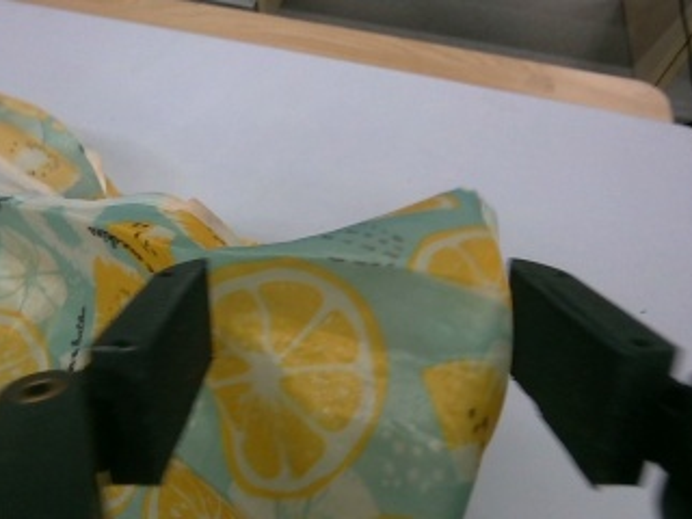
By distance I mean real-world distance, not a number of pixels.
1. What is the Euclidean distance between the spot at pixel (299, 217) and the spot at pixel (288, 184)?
27 millimetres
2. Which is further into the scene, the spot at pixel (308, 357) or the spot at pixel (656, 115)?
the spot at pixel (656, 115)
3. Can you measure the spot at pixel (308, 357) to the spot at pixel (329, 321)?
9 millimetres
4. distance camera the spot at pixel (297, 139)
314 millimetres
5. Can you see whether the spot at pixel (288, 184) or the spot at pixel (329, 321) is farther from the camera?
the spot at pixel (288, 184)
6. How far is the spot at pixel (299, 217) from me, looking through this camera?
277 millimetres
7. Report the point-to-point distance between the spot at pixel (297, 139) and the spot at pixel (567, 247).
180 millimetres
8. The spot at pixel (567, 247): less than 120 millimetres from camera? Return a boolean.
false
